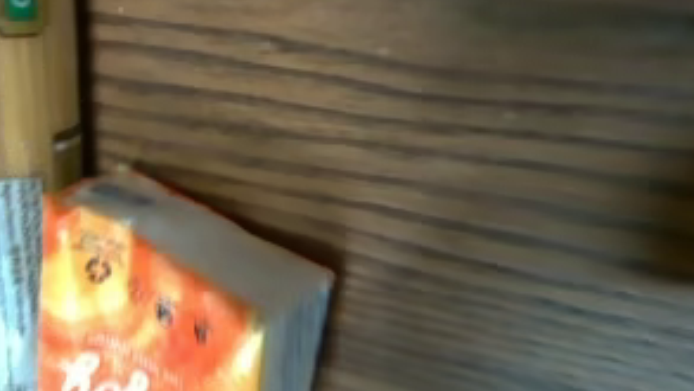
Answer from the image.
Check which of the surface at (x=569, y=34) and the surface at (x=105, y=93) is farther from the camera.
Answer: The surface at (x=105, y=93).
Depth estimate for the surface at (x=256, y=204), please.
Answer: About 15.0 centimetres.
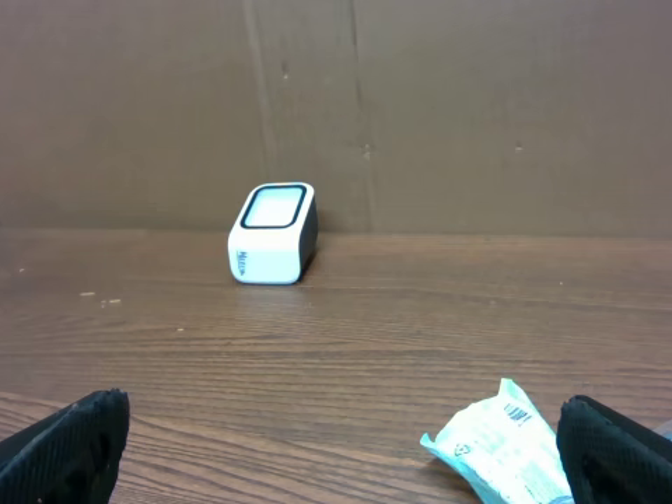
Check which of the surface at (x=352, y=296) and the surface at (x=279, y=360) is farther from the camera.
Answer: The surface at (x=352, y=296).
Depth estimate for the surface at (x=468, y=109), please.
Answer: About 56.6 centimetres.
